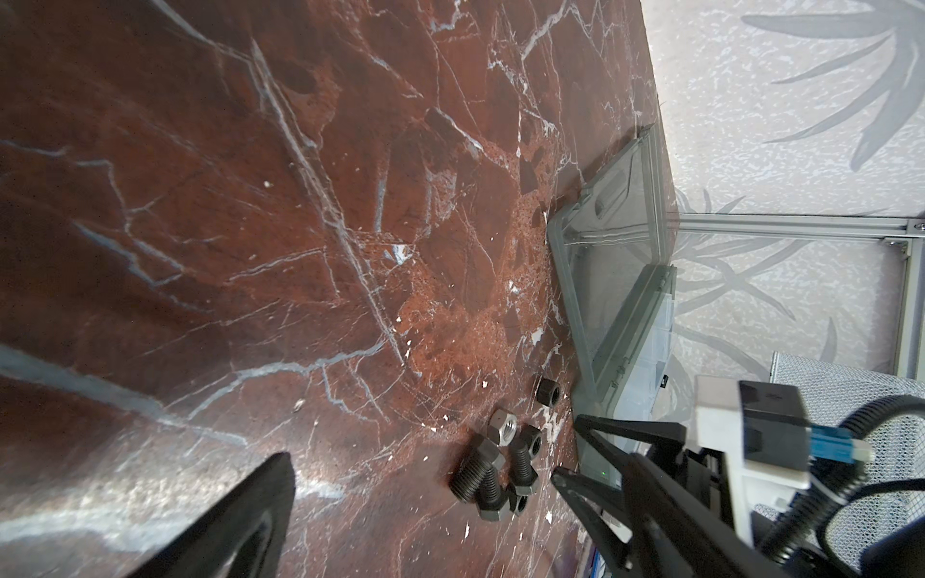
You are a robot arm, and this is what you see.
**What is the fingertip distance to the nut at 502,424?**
approx 17.3 cm

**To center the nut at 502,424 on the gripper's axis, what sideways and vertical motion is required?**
3.4 cm right, 11.8 cm down

